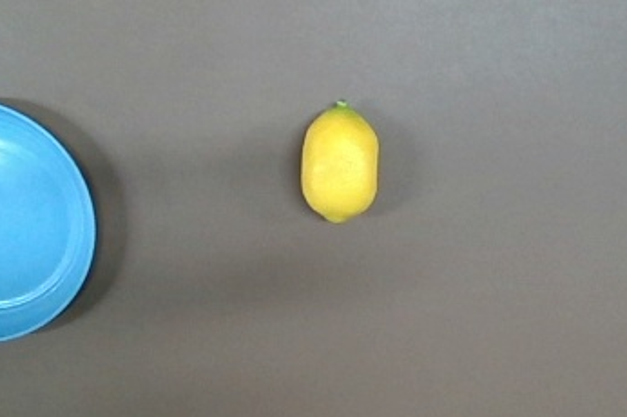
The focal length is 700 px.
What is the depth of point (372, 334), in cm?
59.9
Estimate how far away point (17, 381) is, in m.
0.596
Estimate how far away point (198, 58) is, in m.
0.557
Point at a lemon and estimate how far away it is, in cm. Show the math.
Pixel: (339, 151)
Edge pixels: (339, 102), (339, 222)
Size in the image = 222 − 102 = 120 px
Physical size ≈ 9.0 cm
Distance = focal length × physical size ÷ size in the image = 700 × 9.0 ÷ 120 = 52.5 cm
